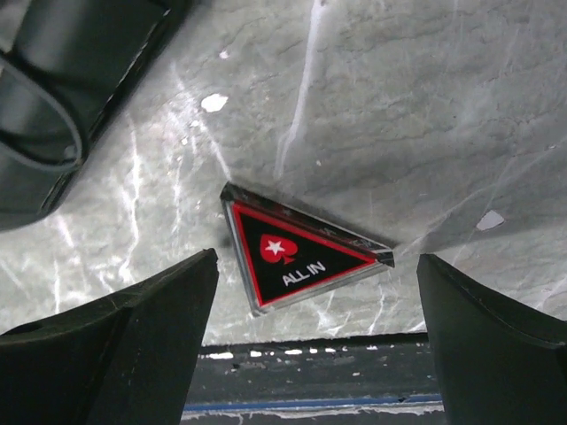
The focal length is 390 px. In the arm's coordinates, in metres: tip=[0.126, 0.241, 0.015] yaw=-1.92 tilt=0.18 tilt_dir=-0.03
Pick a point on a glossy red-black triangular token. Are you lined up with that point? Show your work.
Glossy red-black triangular token: pixel (297, 260)
Where the gripper would land: (316, 256)
Gap right in the picture ≈ -0.008 m
Gap up in the picture ≈ -0.003 m
Picture right, in the arm's axes = (cos(yaw), sin(yaw)) = (cos(-1.92), sin(-1.92)) = (-0.342, -0.940)
Picture up, in the arm's axes = (-sin(yaw), cos(yaw)) = (0.940, -0.342)
Move = gap right · picture right + gap up · picture up = -0.008 · (-0.342, -0.940) + (-0.003) · (0.940, -0.342) = (0.000, 0.009) m
New position = tip + move = (0.126, 0.241) + (0.000, 0.009) = (0.126, 0.250) m
Length of the move = √(0.000² + 0.009²) = 0.009 m
Lined up (within 0.02 m)? 0.009 < 0.02, so yes
